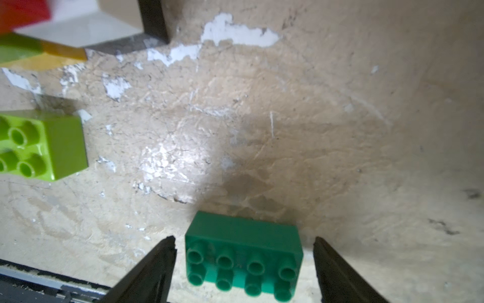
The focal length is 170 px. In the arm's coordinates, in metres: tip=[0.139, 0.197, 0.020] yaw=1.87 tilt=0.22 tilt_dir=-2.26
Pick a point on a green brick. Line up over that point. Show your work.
Green brick: at (246, 254)
Where the gripper would land: (241, 247)
Gap right in the image ~ 0.003 m
Gap up in the image ~ 0.002 m
Image right, in the arm's axes = (cos(yaw), sin(yaw)) = (cos(1.87), sin(1.87)) = (-0.295, 0.956)
Image up, in the arm's axes = (-sin(yaw), cos(yaw)) = (-0.956, -0.295)
Move = gap right * image right + gap up * image up = 0.003 * (-0.295, 0.956) + 0.002 * (-0.956, -0.295) = (-0.003, 0.002) m
Target = tip + move = (0.139, 0.197) + (-0.003, 0.002) = (0.136, 0.199) m
Distance to move = sqrt((-0.003)**2 + 0.002**2) = 0.004 m
Lined up already (within 0.02 m)? 0.004 < 0.02, so yes
